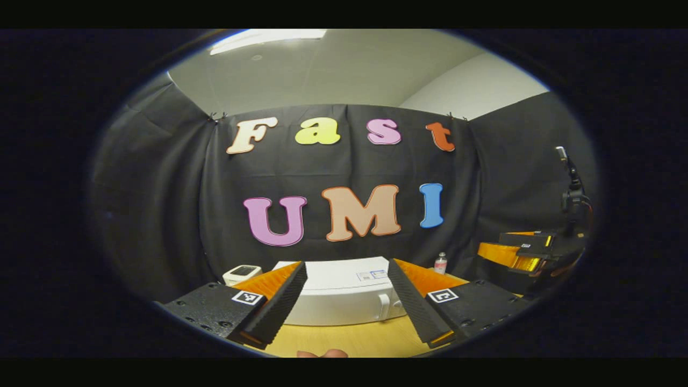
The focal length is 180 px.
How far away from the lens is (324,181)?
2.399 ft

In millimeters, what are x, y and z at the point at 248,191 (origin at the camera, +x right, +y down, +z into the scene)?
(-429, -30, 685)

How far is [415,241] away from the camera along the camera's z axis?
2.402ft

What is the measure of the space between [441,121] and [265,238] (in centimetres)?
119.8

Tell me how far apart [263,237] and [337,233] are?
32.3cm

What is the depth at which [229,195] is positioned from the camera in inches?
26.41

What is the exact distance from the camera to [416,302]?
0.067 meters

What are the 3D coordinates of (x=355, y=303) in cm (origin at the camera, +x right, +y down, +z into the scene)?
(2.5, 27.8, 32.6)

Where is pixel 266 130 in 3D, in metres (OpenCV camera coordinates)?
(-0.377, -0.369, 0.719)

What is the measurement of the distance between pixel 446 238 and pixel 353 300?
587 millimetres

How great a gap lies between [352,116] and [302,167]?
0.385 m

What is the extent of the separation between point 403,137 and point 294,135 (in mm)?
541

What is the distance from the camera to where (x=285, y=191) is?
70.5 centimetres

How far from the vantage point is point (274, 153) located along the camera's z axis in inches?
28.13

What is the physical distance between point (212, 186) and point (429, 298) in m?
0.918

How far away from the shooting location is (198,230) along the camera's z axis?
2.044 ft

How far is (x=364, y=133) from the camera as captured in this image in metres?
0.766

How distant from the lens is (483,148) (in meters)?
0.714
